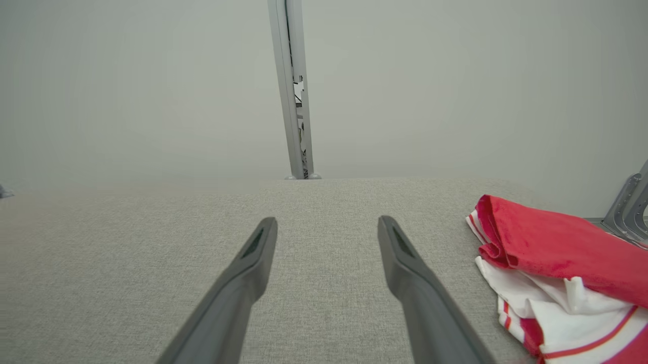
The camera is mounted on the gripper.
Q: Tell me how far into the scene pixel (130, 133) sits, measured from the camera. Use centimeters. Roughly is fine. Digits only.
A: 66
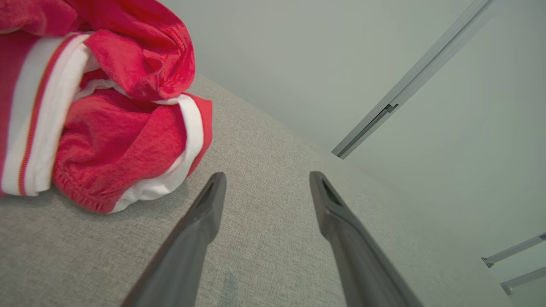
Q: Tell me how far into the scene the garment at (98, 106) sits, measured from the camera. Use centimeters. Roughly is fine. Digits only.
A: 12
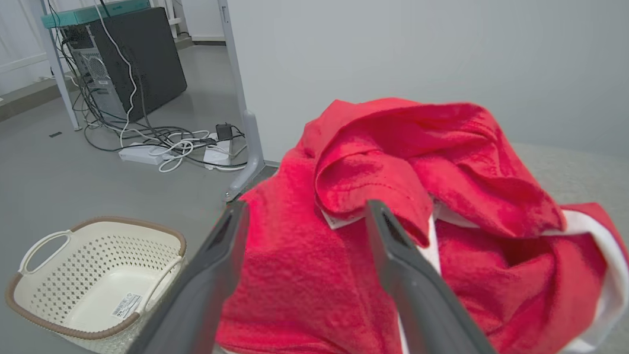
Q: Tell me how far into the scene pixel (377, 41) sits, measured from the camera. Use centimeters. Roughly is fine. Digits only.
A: 59
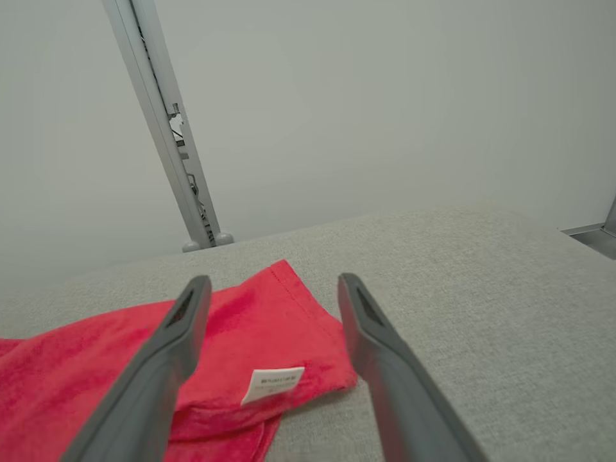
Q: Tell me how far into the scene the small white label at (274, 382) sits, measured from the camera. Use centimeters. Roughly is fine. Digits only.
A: 16
